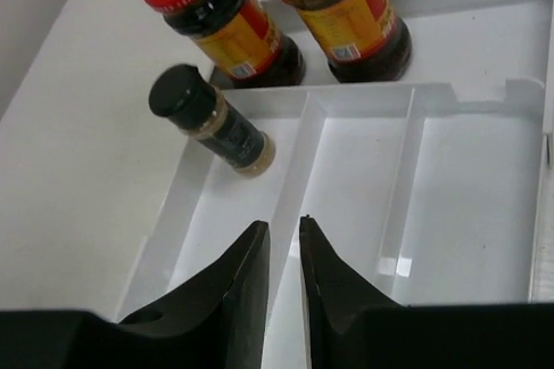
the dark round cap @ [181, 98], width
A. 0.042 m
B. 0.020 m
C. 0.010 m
A
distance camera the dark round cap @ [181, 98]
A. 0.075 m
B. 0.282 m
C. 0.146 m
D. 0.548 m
B
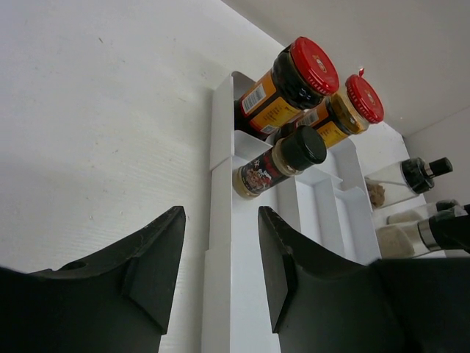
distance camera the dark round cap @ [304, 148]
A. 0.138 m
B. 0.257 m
B
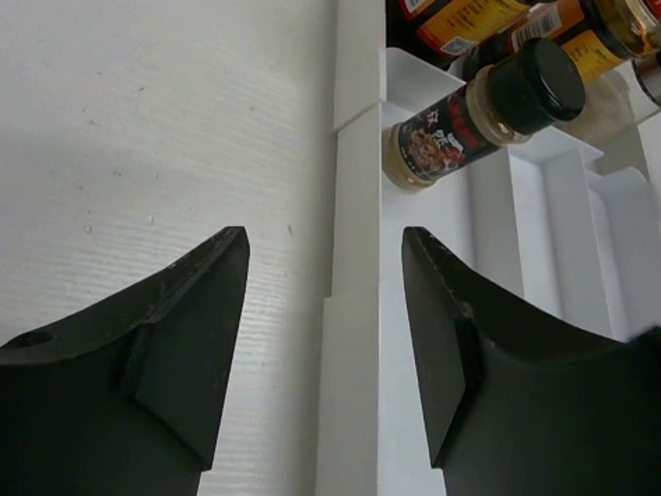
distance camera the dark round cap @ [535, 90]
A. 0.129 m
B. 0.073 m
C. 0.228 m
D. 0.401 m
C
